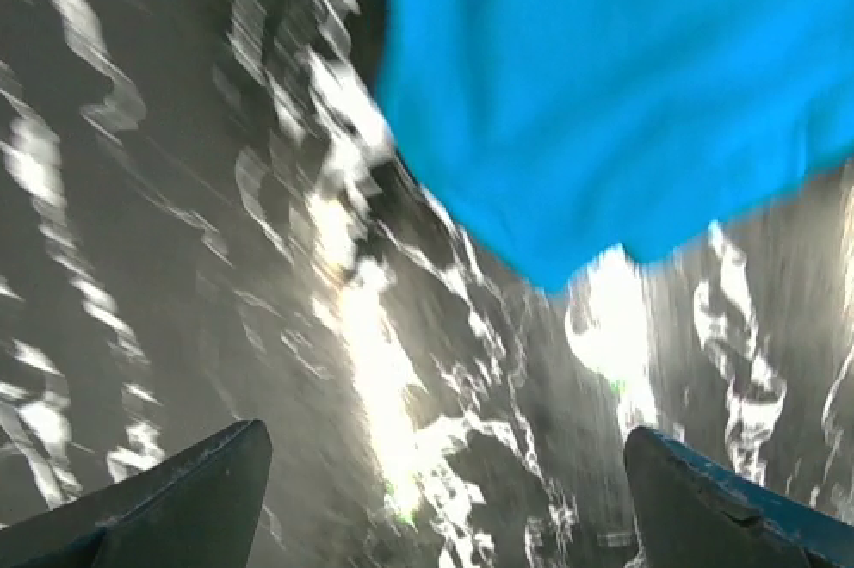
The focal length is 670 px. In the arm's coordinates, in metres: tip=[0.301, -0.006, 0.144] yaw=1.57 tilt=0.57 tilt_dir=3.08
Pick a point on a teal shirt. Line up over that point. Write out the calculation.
Teal shirt: pixel (593, 92)
Spot straight below the gripper: (438, 301)
Error right in the image ≈ 0.054 m
Error up in the image ≈ 0.081 m
Image right, in the arm's axes = (cos(yaw), sin(yaw)) = (cos(1.57), sin(1.57)) = (0.001, 1.000)
Image up, in the arm's axes = (-sin(yaw), cos(yaw)) = (-1.000, 0.001)
Move = error right × image right + error up × image up = 0.054 × (0.001, 1.000) + 0.081 × (-1.000, 0.001) = (-0.081, 0.054) m
Target = tip + move = (0.301, -0.006) + (-0.081, 0.054) = (0.220, 0.048) m
Length of the move = √((-0.081)² + 0.054²) = 0.097 m
Lined up already (within 0.02 m)? 0.097 ≥ 0.02, so no
